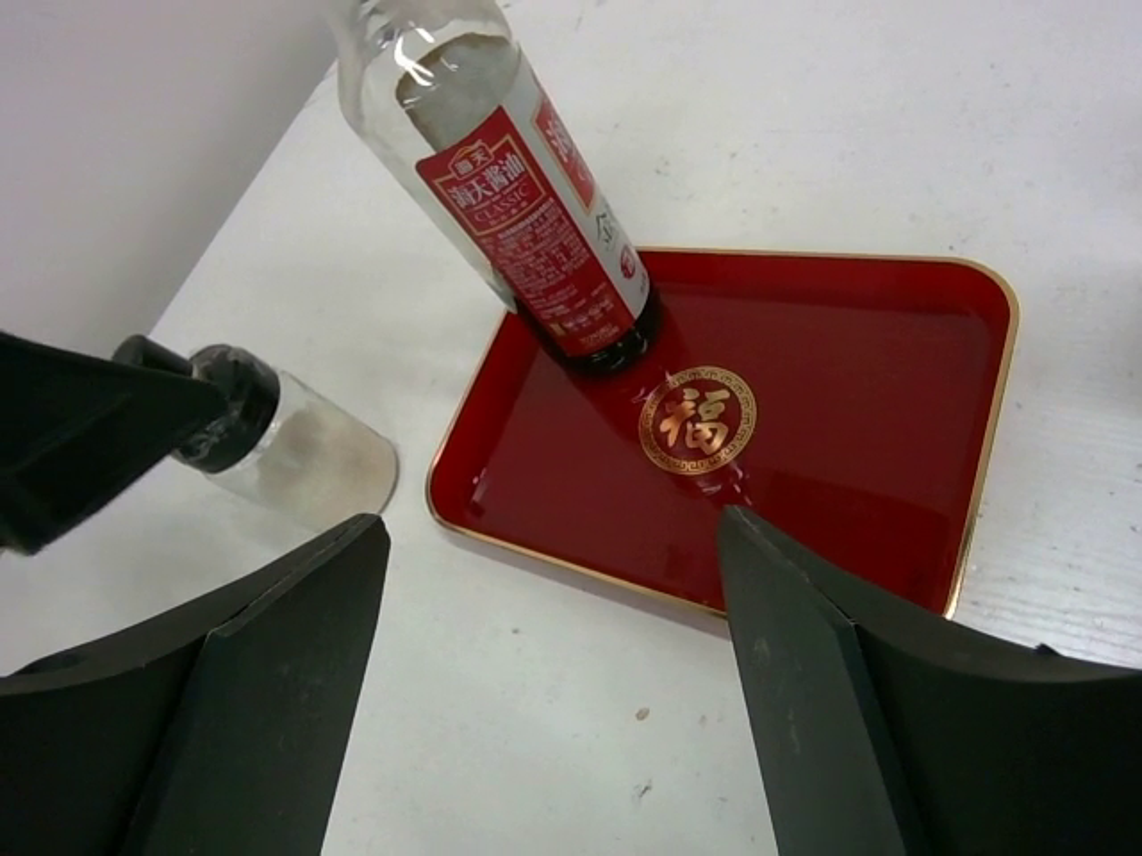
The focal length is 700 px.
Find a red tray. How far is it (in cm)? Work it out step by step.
Location: (857, 411)
Endpoints: (454, 420), (989, 441)
Size in the image = sqrt((989 - 454)^2 + (441 - 420)^2) = 535 px
Real size: about 23.8 cm
Distance from the camera = focal length * real size / size in the image = 700 * 23.8 / 535 = 31.1 cm
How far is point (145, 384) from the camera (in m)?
0.25
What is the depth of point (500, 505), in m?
0.35
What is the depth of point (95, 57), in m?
0.57
